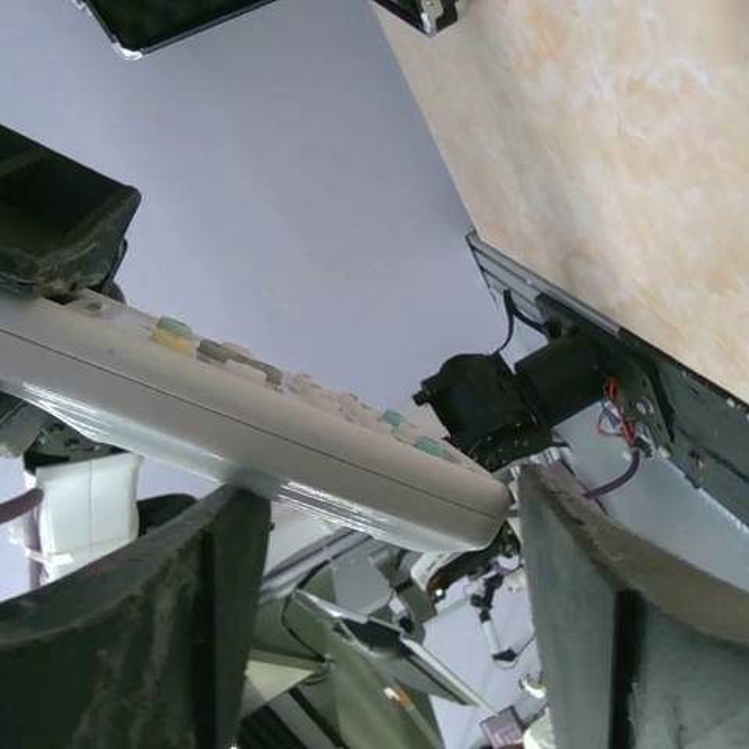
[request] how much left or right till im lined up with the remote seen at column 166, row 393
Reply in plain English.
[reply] The off-center distance of the remote seen at column 166, row 393 from the gripper centerline is 3.7 cm to the left.
